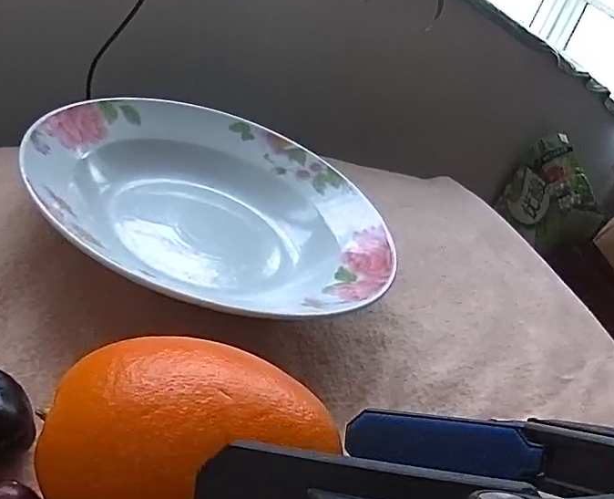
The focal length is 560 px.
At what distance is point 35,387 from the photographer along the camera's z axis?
16.0 centimetres

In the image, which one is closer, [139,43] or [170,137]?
[170,137]

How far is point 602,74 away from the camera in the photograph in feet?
6.006

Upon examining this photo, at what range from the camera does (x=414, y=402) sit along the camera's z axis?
237mm

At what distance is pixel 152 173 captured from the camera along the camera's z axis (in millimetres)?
285

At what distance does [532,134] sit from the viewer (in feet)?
2.773

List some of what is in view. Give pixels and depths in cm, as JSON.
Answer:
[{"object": "empty flowered plate", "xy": [109, 156], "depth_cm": 26.9}, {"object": "big orange", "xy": [178, 471], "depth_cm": 9.9}]

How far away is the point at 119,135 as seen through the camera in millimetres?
281

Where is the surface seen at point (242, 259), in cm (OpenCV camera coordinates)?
(-3.0, 0.5, 26.1)

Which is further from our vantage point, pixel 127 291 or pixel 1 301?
pixel 127 291

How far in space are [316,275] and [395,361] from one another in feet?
0.177

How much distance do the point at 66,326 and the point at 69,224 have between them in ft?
0.122

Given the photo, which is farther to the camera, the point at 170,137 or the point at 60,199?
the point at 170,137

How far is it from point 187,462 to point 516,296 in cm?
34.1

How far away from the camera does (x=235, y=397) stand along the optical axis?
112mm

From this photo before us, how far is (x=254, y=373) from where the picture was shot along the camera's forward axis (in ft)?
0.401

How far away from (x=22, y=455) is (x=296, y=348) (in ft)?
0.404

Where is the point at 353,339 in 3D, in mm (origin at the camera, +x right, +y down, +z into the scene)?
(21, 40, 253)
